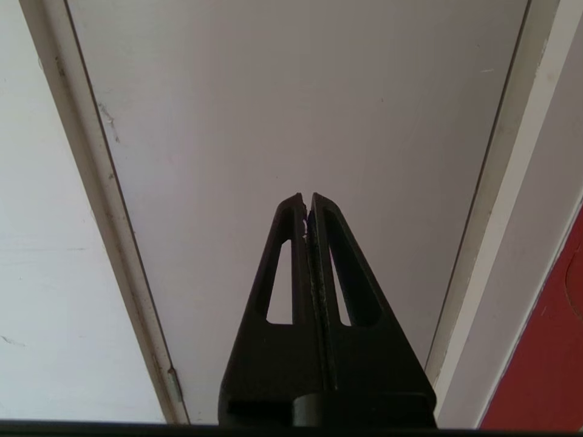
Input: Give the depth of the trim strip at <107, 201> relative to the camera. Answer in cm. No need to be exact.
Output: Somewhere near 58 centimetres.
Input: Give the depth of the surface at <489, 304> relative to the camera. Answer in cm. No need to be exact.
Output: Somewhere near 66 centimetres.
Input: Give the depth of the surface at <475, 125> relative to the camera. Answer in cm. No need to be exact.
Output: Somewhere near 53 centimetres.
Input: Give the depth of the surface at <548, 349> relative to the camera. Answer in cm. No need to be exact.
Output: Somewhere near 62 centimetres.
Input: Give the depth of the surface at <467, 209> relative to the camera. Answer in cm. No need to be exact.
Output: Somewhere near 61 centimetres.
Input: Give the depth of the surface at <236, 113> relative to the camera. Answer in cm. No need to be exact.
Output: Somewhere near 51 centimetres.
